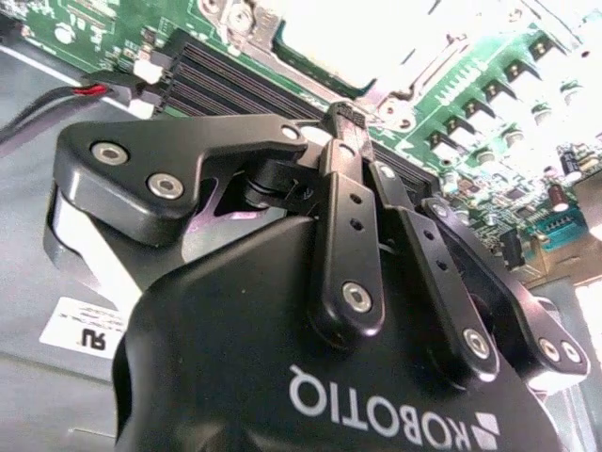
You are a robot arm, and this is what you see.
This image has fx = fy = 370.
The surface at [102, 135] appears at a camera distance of 8.2 cm.
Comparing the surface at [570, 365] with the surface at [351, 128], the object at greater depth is the surface at [351, 128].
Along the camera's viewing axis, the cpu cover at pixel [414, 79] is 13.8 cm out.
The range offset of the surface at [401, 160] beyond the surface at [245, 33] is 3.7 cm.
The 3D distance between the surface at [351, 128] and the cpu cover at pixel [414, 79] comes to 2.9 cm.
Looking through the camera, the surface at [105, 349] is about 12.5 cm away.
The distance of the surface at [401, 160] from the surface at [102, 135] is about 12.9 cm.
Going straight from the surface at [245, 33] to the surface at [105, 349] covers 12.1 cm.
